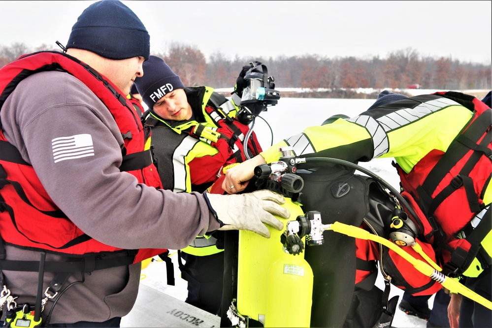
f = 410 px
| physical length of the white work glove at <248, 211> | 205 millimetres |
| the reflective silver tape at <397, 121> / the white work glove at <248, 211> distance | 544 millimetres |
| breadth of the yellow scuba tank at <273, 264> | 178 millimetres |
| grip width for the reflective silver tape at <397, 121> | 49 millimetres |
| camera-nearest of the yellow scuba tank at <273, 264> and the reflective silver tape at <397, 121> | The yellow scuba tank |
